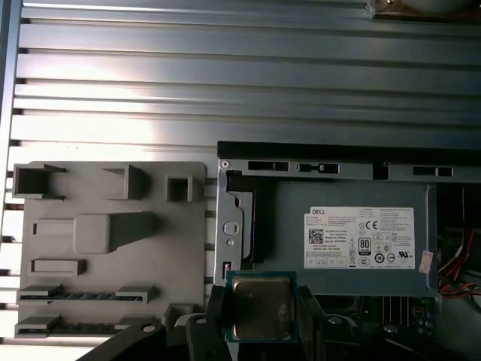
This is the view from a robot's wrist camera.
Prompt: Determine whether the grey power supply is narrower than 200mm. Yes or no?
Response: yes

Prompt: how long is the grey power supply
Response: 114mm end to end.

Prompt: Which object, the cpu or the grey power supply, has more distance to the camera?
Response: I'd go with the grey power supply.

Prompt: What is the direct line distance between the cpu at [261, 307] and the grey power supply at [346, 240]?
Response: That's roughly 85mm.

